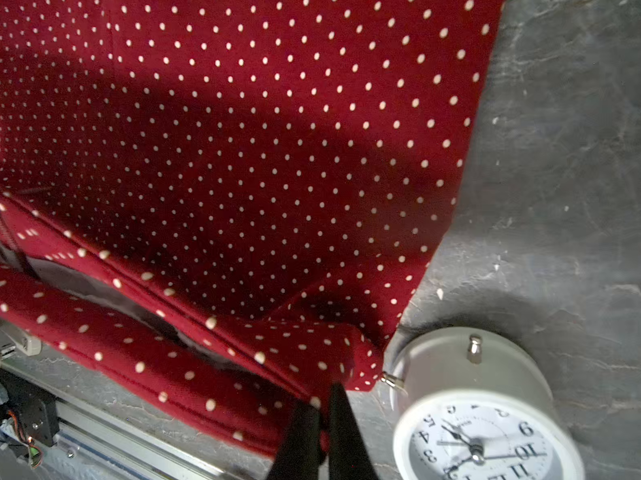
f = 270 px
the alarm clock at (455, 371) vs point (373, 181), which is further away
point (373, 181)
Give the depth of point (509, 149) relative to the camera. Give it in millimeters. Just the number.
137
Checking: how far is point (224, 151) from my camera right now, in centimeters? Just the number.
18.4
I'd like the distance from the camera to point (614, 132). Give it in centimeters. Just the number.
12.3
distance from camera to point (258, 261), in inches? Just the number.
7.5
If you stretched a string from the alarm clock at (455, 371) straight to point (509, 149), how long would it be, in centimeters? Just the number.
10.8
